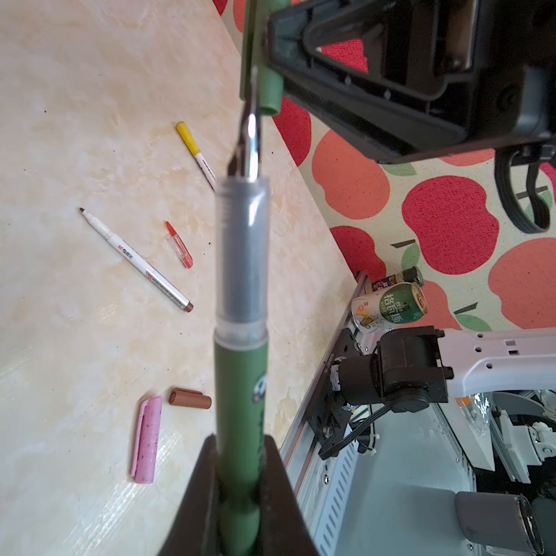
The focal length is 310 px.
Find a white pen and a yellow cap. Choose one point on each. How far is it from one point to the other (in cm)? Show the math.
White pen: at (112, 238), depth ~ 27.8 cm
Yellow cap: at (180, 126), depth ~ 39.2 cm
Gap in the image plane ~ 14.9 cm
Depth gap = 39.2 - 27.8 = 11.4 cm
Total distance = sqrt(gap in the image plane**2 + depth gap**2) = sqrt(14.9**2 + 11.4**2) = 18.8 cm
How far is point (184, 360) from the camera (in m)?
0.299
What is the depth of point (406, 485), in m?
0.522
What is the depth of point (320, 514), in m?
0.360
